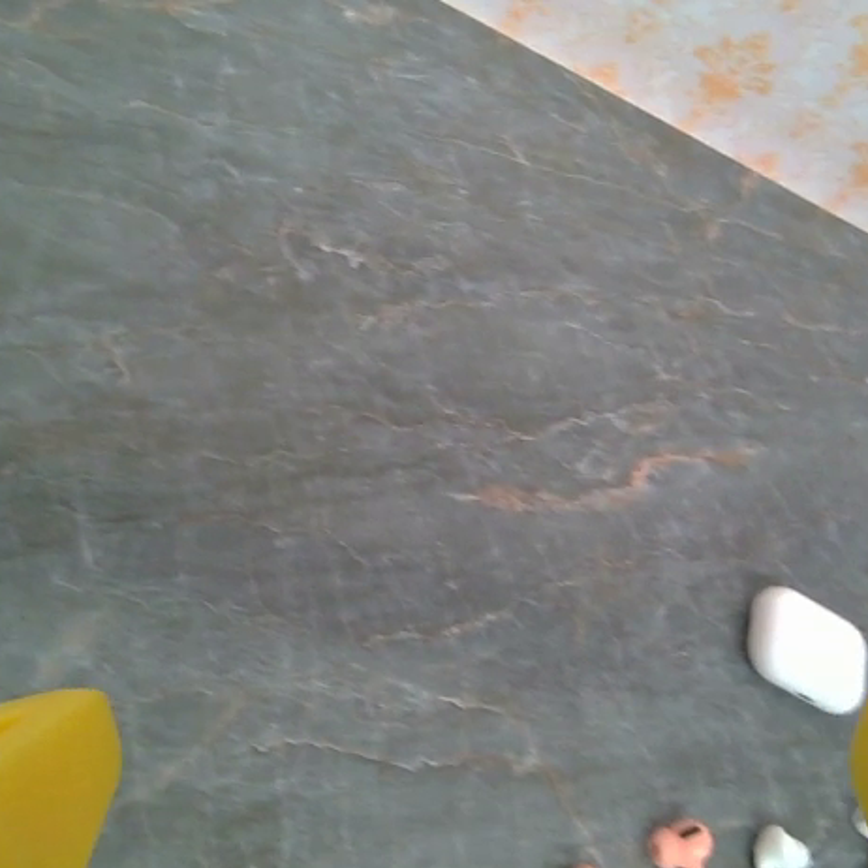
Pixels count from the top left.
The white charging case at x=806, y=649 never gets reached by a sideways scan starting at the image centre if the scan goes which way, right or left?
Left.

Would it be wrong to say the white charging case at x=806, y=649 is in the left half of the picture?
Yes.

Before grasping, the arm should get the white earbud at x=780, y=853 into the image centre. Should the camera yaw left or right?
Right.

